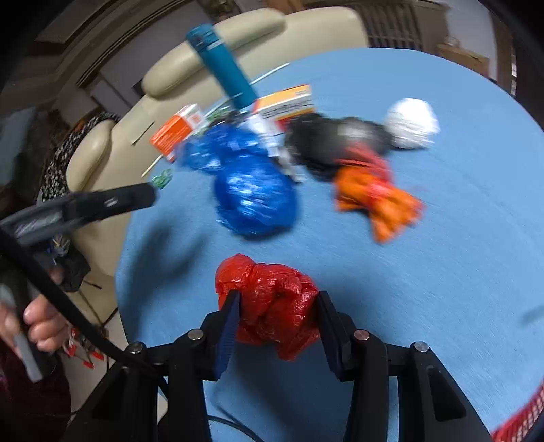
Find the depth of the spot at pixel x=299, y=167. Tell me briefly.

Roughly 222 mm.

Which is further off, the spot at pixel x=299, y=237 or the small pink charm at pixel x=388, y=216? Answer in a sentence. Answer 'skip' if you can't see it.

skip

Between the blue round table at pixel x=442, y=272 and the spot at pixel x=106, y=251, how far is it? Answer in a sentence. Answer 'skip' if you can't see it.

I'd say 1053 mm.

